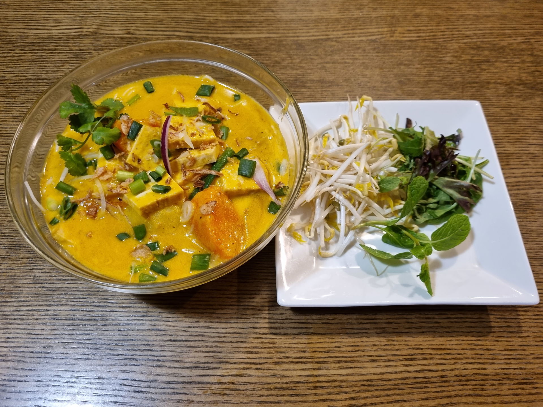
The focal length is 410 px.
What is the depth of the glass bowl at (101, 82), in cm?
34.4
